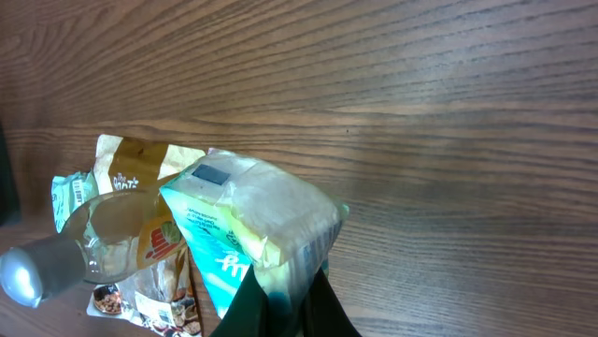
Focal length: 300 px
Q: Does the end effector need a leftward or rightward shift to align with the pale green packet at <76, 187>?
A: Left, as far as I can tell.
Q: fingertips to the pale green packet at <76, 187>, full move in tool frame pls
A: It's 26.1 centimetres left, 9.7 centimetres down and 23.8 centimetres forward.
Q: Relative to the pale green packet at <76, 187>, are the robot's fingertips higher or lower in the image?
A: The robot's fingertips are lower in the image.
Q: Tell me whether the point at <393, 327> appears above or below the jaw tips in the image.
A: In the image, the point at <393, 327> is below the jaw tips.
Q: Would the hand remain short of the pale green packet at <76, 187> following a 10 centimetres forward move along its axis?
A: yes
